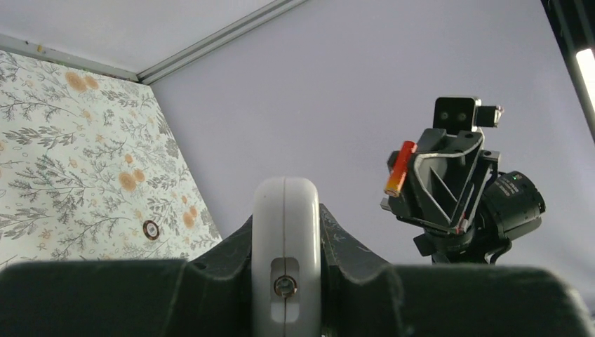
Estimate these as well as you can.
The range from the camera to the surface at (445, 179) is 27cm.
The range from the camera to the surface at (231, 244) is 9cm.
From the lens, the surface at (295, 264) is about 7cm away.
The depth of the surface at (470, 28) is 71cm.
